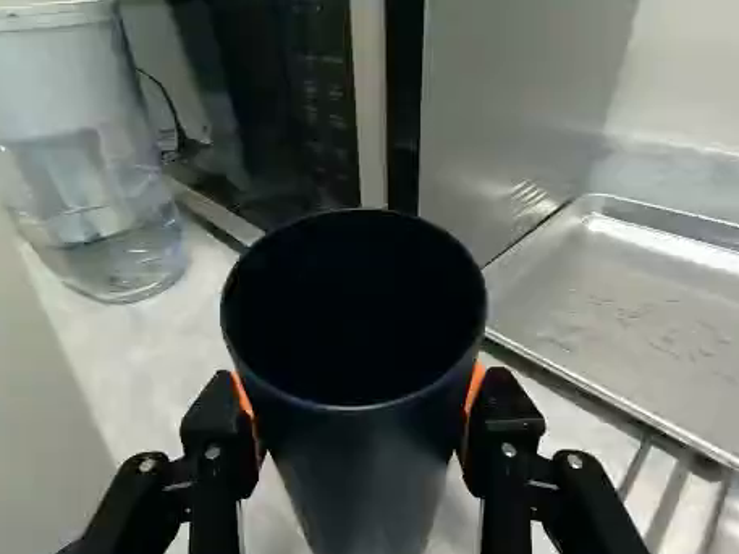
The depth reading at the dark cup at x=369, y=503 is 120 mm.
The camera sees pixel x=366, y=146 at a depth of 223 mm.
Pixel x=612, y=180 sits 506 mm from the camera.
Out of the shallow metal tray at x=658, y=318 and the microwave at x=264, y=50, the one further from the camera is the shallow metal tray.
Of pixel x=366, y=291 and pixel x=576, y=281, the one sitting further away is pixel x=576, y=281.
